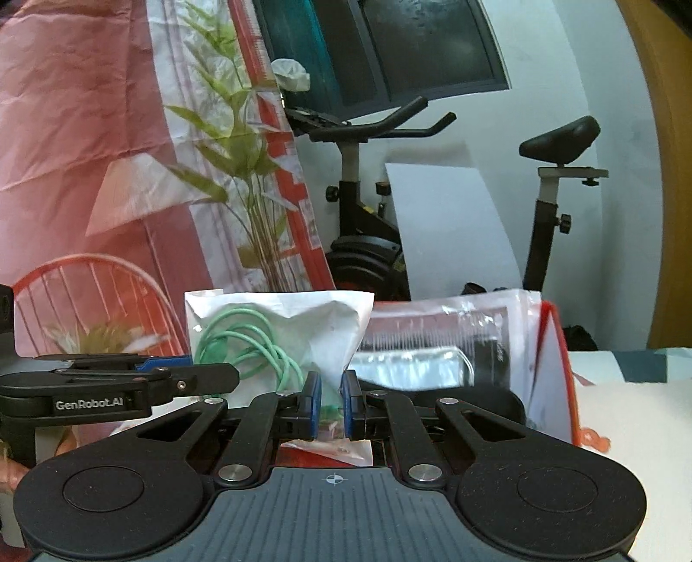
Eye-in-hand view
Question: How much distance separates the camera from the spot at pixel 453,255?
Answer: The depth is 85.3 centimetres.

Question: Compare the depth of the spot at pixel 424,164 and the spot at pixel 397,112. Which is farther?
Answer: The spot at pixel 424,164.

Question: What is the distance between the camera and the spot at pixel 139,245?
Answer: 51.4 centimetres or so.

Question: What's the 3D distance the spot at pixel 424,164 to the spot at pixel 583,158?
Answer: About 58.7 centimetres, straight-line.

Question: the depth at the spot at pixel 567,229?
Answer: 67.2 centimetres from the camera.

